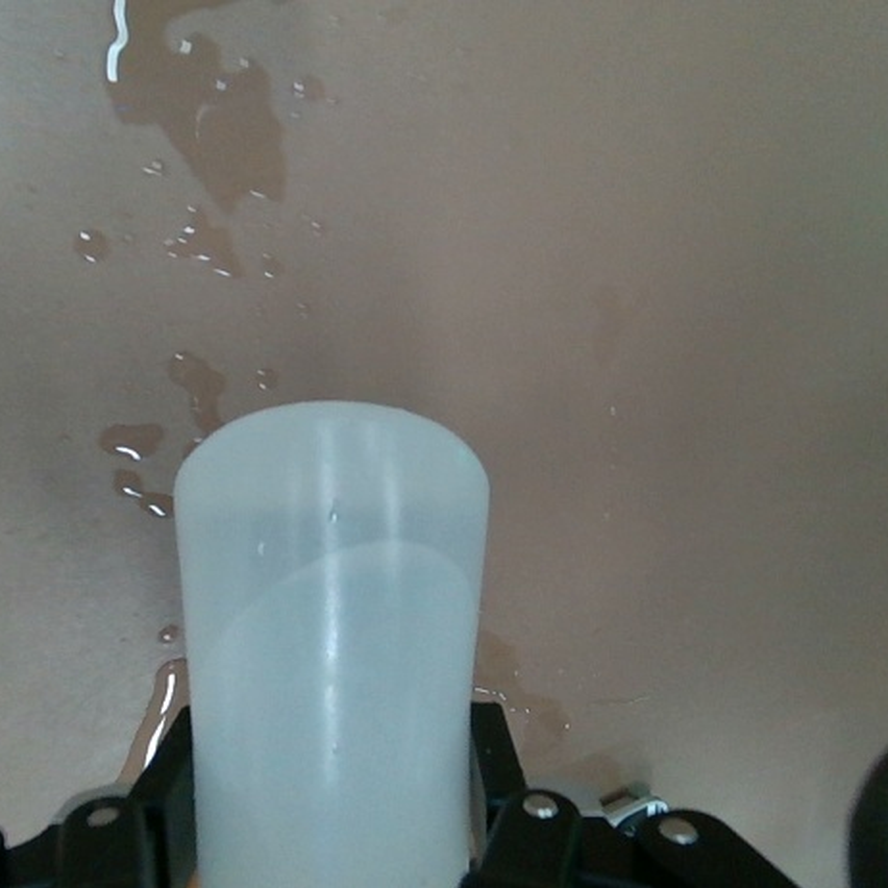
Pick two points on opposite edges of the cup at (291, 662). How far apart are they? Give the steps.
Physical size ≈ 4.8 cm
Opposite edges: (189, 662), (471, 662)
Size in the image = 471 - 189 = 282 px
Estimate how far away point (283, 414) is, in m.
0.123
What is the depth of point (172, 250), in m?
0.269
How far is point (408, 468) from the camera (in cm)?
11.9
